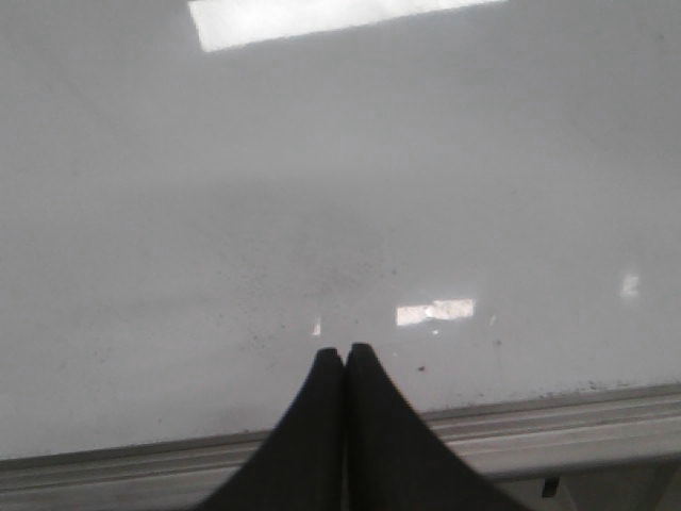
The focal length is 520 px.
The surface at (608, 230) lies at a distance from the surface at (349, 148) of about 8cm.
The z-distance from the camera to the surface at (210, 457) is 15cm.
Along the camera's viewing axis, the surface at (442, 328) is 15cm out.
The distance from the camera to the surface at (52, 410) comes out to 15cm.
